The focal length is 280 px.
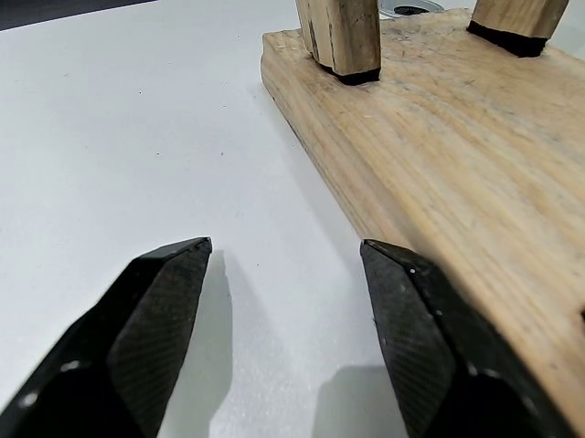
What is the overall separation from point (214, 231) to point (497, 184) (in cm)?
10.5

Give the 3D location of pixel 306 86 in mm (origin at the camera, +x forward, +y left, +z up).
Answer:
(128, -6, 68)

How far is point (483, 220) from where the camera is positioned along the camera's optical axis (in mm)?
80

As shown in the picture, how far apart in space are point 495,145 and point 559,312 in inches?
2.43

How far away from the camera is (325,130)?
0.390 feet

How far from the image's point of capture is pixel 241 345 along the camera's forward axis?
9.3cm

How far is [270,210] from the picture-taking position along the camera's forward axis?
0.420 feet

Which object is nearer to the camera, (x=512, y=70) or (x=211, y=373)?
(x=211, y=373)

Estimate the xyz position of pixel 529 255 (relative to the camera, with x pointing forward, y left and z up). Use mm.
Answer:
(73, -62, -6)

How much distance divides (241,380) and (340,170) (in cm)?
8.5

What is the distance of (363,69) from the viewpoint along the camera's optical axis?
12.5 cm

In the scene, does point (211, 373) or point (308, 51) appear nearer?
point (211, 373)

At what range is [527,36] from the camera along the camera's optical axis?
15.6 centimetres

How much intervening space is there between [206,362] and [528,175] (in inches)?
4.84

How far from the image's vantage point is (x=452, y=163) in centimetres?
9.5

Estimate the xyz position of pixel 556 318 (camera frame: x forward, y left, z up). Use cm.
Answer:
(6.7, -6.4, -2.1)

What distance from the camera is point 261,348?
0.093 metres

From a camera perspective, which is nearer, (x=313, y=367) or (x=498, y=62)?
(x=313, y=367)

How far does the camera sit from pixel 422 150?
100 millimetres

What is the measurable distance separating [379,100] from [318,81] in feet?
0.102

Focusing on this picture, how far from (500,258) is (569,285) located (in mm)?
20
